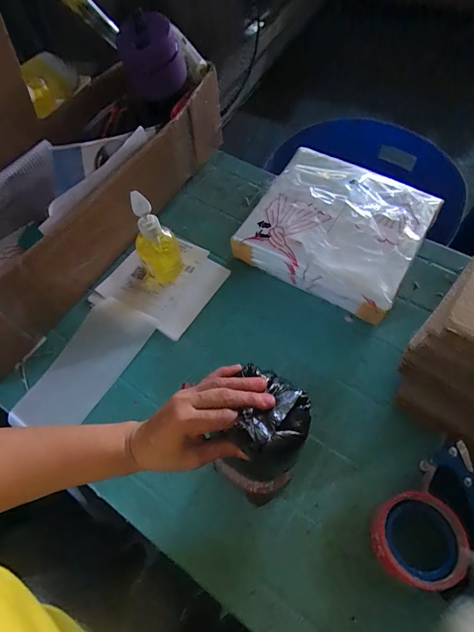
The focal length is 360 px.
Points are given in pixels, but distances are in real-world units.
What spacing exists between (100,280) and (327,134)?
0.884 m

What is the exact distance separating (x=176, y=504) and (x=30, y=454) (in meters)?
0.215

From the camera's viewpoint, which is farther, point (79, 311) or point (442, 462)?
point (79, 311)

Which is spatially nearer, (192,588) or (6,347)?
(6,347)

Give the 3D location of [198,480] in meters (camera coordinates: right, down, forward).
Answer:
(-0.050, 0.213, 0.472)

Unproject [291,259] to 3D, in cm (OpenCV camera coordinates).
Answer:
(8.2, -8.6, 54.7)

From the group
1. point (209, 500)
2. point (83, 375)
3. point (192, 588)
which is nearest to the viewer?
point (209, 500)

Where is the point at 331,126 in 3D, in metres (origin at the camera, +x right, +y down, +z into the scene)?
(0.290, -0.579, 1.111)

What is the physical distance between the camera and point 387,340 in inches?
21.25

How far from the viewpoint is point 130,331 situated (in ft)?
1.828

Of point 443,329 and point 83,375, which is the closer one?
point 443,329

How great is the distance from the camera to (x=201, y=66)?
2.024 feet

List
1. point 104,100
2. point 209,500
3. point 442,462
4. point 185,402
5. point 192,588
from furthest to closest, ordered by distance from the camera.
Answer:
point 192,588 > point 104,100 > point 209,500 > point 442,462 > point 185,402

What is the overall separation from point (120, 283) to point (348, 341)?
374 millimetres

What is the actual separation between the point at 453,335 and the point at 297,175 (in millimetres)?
352

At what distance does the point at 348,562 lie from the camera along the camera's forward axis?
0.416m

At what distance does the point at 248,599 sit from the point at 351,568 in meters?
0.121

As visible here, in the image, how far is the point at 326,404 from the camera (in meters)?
0.503

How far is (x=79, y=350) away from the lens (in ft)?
1.792

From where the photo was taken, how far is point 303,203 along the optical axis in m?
0.586

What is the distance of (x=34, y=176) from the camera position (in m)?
0.531

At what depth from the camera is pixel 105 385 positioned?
1.760ft

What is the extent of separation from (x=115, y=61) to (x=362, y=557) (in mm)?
819
